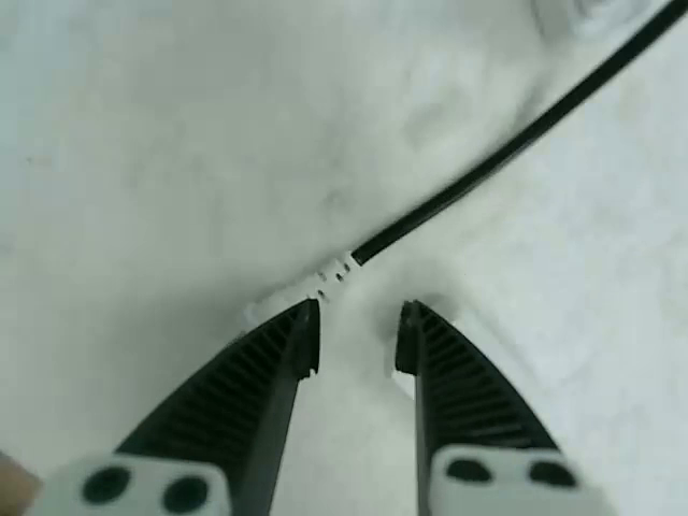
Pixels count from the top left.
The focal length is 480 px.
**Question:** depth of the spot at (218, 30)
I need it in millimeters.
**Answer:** 147 mm

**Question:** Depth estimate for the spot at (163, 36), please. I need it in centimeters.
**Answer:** 15 cm

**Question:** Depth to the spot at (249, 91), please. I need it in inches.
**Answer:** 6 in

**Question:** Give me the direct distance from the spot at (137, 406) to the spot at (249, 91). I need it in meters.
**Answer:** 0.11 m

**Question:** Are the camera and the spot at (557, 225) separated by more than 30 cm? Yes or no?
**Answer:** no

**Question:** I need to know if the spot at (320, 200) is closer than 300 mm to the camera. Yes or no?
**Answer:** yes

